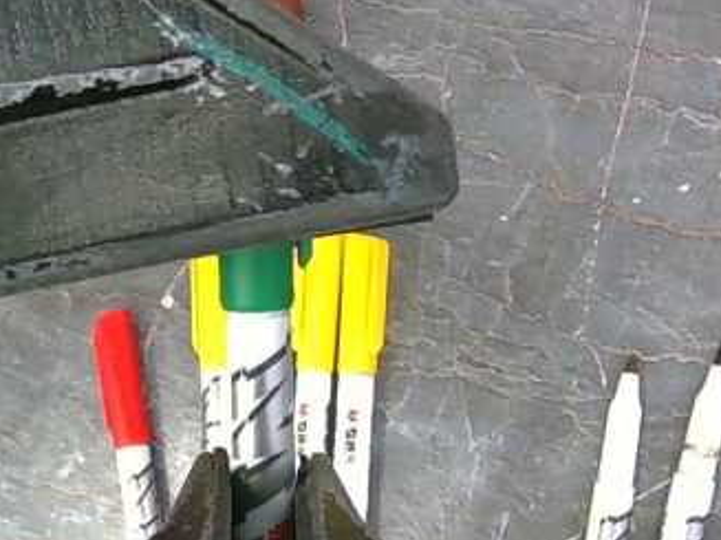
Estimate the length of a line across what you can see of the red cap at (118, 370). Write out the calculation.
Real span ≈ 4.1 cm
Endpoints: (111, 312), (129, 445)
Apparent span = sqrt((129 - 111)^2 + (445 - 312)^2) = 134 px
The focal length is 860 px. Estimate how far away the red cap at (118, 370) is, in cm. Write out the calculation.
Distance from the camera = focal length * real span / apparent span = 860 * 4.1 / 134 = 26.3 cm
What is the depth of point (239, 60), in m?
0.109
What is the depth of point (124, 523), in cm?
26.1
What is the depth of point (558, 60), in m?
0.244
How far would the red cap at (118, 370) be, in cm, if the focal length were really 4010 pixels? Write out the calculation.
Distance from the camera = focal length * real span / apparent span = 4010 * 4.1 / 134 = 122.7 cm
